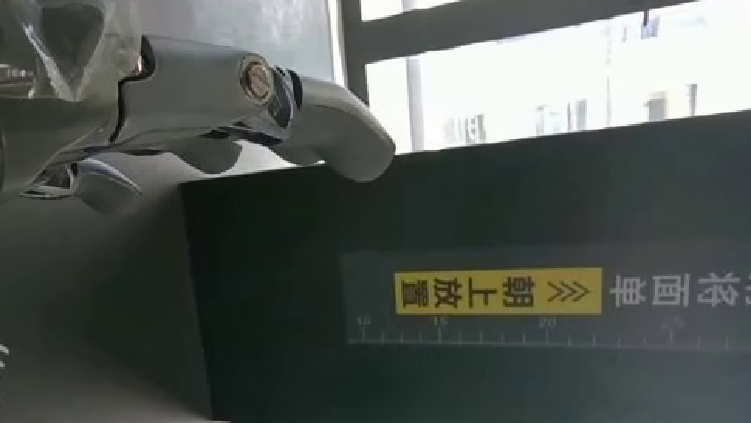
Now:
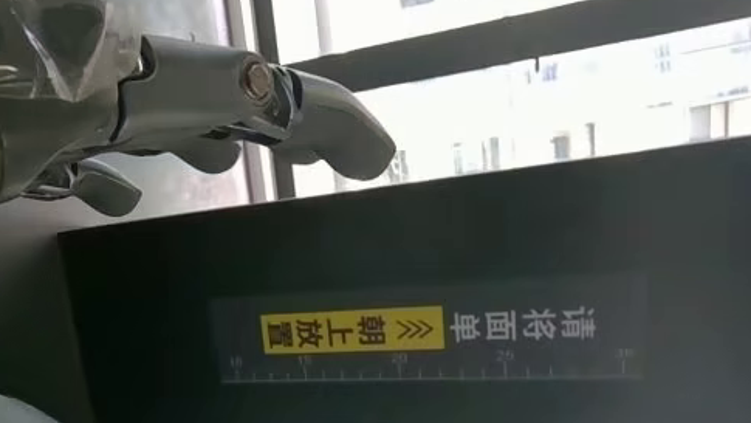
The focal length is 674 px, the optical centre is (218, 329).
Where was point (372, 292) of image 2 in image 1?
[518, 251]
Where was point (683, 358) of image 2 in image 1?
out of view
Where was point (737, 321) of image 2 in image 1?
out of view
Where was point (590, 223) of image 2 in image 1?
out of view
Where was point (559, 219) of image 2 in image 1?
out of view
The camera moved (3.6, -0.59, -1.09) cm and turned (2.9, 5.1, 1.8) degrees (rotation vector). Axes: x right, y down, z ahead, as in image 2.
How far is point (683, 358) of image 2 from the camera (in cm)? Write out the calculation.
In image 1: out of view, so can't triangulate
Estimated depth ≈ 29.7 cm
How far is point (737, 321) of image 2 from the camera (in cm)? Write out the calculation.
In image 1: out of view, so can't triangulate
Estimated depth ≈ 28.6 cm
